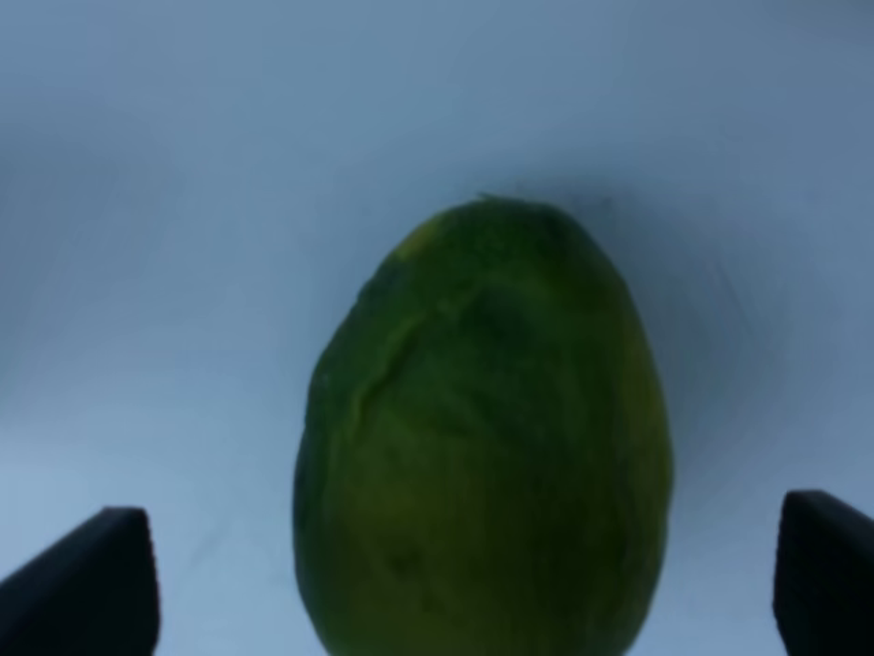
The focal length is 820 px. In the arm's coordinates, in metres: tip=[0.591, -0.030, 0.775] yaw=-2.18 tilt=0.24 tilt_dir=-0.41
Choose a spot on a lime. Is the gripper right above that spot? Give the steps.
Lime: at (484, 439)
Where the gripper would land: (466, 545)
Gap right in the picture ≈ 0.003 m
Gap up in the picture ≈ 0.015 m
Picture right, in the arm's axes = (cos(yaw), sin(yaw)) = (cos(-2.18), sin(-2.18)) = (-0.572, -0.820)
Picture up, in the arm's axes = (-sin(yaw), cos(yaw)) = (0.820, -0.572)
Move = gap right × picture right + gap up × picture up = 0.003 × (-0.572, -0.820) + 0.015 × (0.820, -0.572) = (0.011, -0.011) m
New position = tip + move = (0.591, -0.030) + (0.011, -0.011) = (0.602, -0.041) m
Distance to move = √(0.011² + (-0.011)²) = 0.016 m
Lined up (within 0.02 m)? 0.016 < 0.02, so yes
